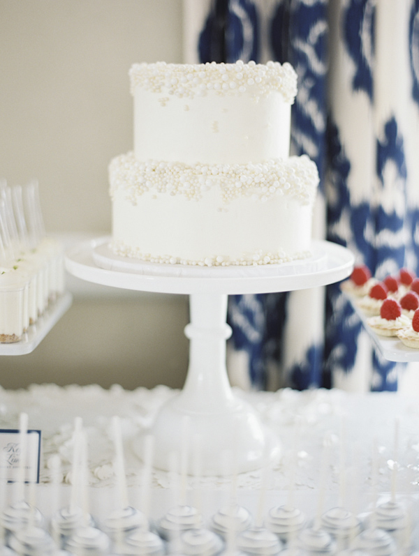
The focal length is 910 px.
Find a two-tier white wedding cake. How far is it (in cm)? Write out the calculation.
Position in the image: (213, 167)
Endpoints: (211, 63), (213, 265)
Size in the image = √((213 − 211)² + (265 − 63)²) = 202 px
Actual size ≈ 20.8 cm
Depth = focal length × actual size ÷ size in the image = 910 × 20.8 ÷ 202 = 93.7 cm
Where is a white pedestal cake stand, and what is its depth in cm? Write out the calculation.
Position in the image: (208, 342)
Endpoints: (200, 267), (223, 472)
Size in the image = √((223 − 200)² + (472 − 267)²) = 206 px
Actual size ≈ 22.7 cm
Depth = focal length × actual size ÷ size in the image = 910 × 22.7 ÷ 206 = 100.3 cm
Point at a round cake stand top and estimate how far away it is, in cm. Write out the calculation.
Position in the image: (208, 277)
Endpoints: (68, 268), (348, 273)
Size in the image = √((348 − 68)² + (273 − 268)²) = 280 px
Actual size ≈ 27.9 cm
Depth = focal length × actual size ÷ size in the image = 910 × 27.9 ÷ 280 = 90.7 cm
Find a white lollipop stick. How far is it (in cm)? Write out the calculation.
Position in the image: (75, 467)
Endpoints: (74, 513), (77, 417)
Size in the image = √((77 − 74)² + (513 − 417)²) = 96 px
Actual size ≈ 9.1 cm
Depth = focal length × actual size ÷ size in the image = 910 × 9.1 ÷ 96 = 86.3 cm
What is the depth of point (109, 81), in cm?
124.1
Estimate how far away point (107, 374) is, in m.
1.33
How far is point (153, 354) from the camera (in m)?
1.32
